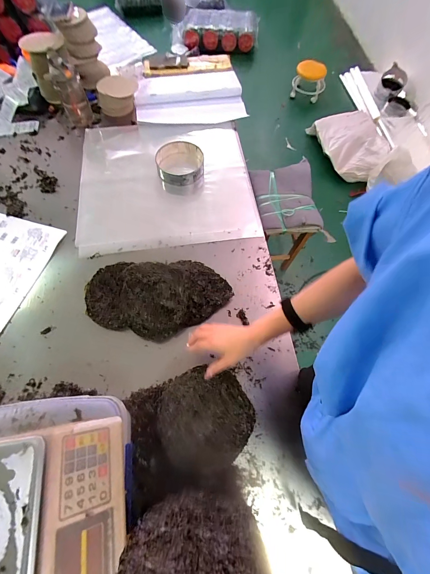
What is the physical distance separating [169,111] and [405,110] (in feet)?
5.962

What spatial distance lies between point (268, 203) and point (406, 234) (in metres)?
1.010

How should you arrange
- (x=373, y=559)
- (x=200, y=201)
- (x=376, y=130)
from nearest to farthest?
(x=373, y=559) < (x=200, y=201) < (x=376, y=130)

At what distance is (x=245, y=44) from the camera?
7.014 feet

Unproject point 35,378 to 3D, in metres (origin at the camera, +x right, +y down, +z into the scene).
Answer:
(-0.468, 0.238, 0.687)

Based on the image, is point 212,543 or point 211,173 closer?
point 212,543

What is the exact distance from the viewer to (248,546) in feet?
1.152

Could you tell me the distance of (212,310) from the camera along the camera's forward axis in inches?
30.28

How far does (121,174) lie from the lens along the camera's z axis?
105.2cm

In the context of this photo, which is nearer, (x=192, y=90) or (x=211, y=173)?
(x=211, y=173)

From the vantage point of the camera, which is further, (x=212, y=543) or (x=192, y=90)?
(x=192, y=90)

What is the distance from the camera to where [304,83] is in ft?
6.454

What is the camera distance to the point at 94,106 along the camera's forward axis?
116.7 centimetres

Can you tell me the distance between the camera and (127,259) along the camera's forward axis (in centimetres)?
84.0

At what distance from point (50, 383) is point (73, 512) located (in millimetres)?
376

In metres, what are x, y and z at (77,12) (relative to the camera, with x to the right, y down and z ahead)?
(-0.576, -1.150, 1.105)

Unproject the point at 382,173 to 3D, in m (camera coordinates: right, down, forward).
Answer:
(1.021, -0.694, 1.609)

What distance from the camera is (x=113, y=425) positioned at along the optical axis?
0.470 meters

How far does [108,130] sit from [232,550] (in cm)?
140.5

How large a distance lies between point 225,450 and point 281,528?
22.9cm

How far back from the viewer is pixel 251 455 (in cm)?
62.5

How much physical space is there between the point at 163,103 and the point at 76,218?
70.9 centimetres

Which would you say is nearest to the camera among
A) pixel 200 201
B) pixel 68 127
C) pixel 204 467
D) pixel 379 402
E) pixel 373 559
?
pixel 379 402
